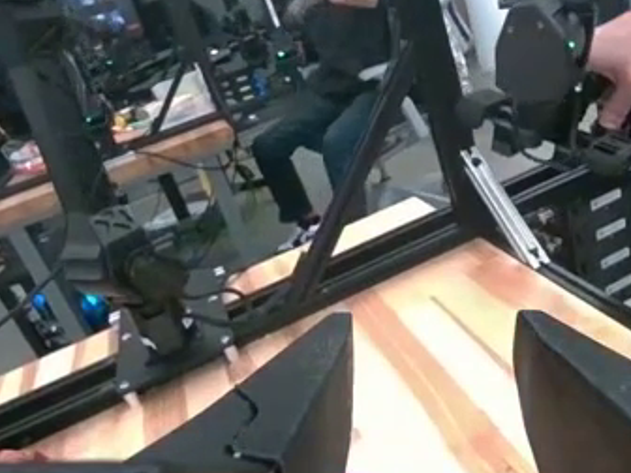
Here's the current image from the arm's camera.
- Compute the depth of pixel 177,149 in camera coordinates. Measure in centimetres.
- 183.9 cm
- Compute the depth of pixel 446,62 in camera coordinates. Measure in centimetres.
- 63.0 cm
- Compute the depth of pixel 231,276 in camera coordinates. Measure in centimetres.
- 84.9 cm
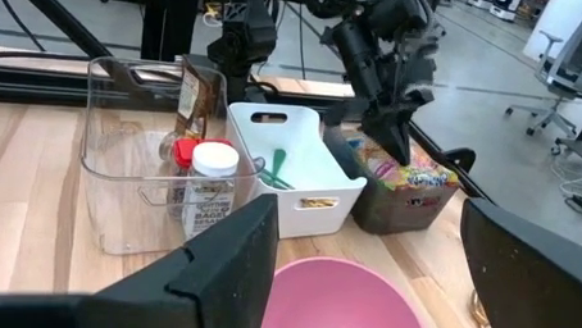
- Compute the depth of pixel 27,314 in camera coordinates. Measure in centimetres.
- 3.8 cm
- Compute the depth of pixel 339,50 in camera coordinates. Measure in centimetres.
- 55.9 cm
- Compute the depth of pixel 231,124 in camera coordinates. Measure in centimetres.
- 53.5 cm
